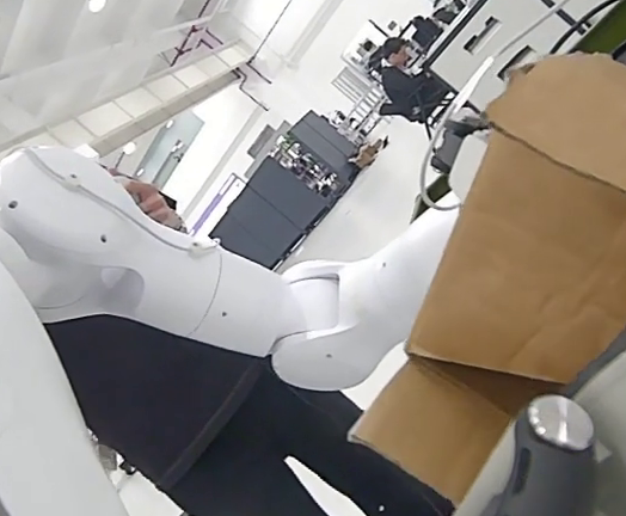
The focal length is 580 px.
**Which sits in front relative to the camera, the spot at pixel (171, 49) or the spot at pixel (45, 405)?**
the spot at pixel (45, 405)

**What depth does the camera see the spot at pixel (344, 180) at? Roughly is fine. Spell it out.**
four hundred fifty-three centimetres

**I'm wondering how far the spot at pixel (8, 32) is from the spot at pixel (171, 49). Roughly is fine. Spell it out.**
two hundred eight centimetres

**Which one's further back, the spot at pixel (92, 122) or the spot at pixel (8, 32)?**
the spot at pixel (92, 122)

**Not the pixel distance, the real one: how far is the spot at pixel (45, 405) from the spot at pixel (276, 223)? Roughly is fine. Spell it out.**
four hundred twenty-two centimetres

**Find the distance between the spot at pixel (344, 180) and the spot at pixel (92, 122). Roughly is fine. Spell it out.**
two hundred ninety-four centimetres

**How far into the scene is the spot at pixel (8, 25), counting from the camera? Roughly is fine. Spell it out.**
four hundred forty-seven centimetres

